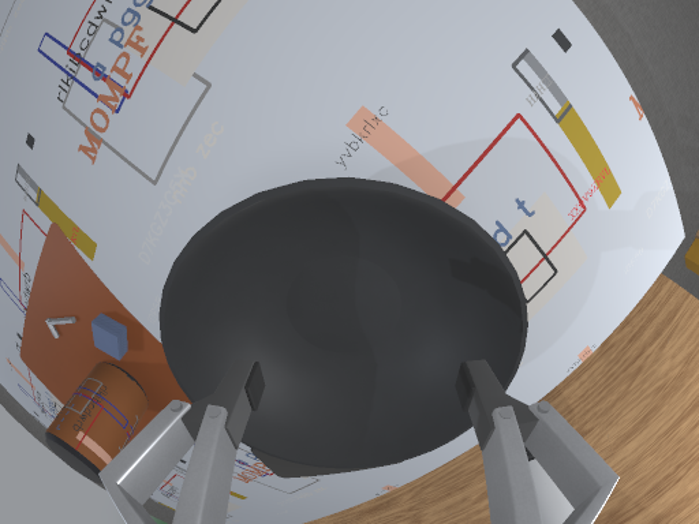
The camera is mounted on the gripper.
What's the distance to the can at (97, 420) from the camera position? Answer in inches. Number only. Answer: 6.9
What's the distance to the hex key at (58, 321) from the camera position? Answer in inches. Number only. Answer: 8.2
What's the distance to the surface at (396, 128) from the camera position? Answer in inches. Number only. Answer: 6.2
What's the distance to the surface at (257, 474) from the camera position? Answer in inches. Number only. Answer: 12.2
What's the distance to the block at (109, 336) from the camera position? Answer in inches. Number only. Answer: 7.8
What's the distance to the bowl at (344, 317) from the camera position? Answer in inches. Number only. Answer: 7.9
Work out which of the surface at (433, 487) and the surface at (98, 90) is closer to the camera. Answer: surface at (98, 90)
